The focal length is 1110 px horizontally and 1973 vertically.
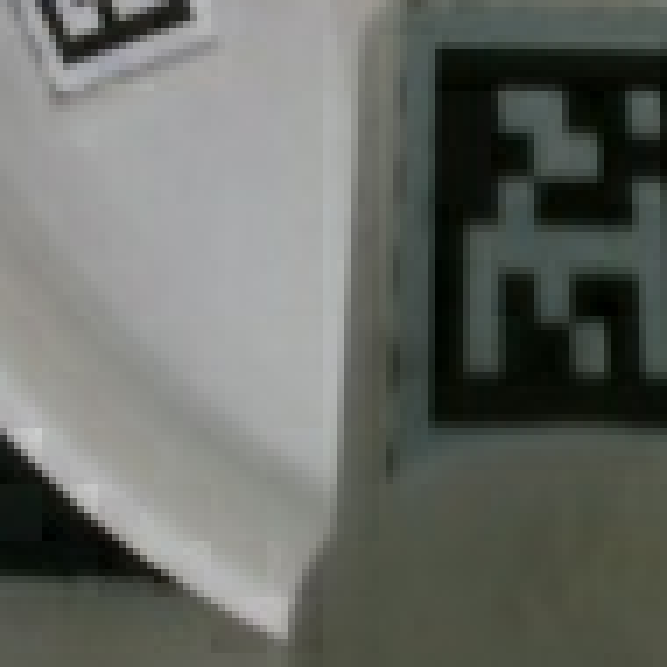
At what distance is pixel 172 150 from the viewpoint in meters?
0.168

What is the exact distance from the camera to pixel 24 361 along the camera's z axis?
0.171 metres

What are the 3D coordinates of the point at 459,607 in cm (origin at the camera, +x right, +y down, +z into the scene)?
(0.8, 1.0, 7.1)

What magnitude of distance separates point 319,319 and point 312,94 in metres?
0.027

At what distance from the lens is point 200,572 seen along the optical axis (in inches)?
7.39

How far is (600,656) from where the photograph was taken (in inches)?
2.66

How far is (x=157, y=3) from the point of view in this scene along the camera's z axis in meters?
0.156

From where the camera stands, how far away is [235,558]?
188 mm

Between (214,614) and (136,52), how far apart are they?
0.231 feet

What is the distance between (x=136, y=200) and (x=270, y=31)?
0.095ft

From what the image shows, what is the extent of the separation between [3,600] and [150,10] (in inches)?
3.48

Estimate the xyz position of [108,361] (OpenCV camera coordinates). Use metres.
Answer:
(-0.034, 0.002, 0.178)

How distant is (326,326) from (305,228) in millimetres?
12

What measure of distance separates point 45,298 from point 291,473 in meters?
0.043

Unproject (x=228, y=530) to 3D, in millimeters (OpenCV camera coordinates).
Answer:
(-17, 18, 187)

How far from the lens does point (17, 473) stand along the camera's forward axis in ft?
0.688

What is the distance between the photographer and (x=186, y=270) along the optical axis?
17.7 centimetres

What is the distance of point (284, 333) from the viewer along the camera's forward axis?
0.181 m
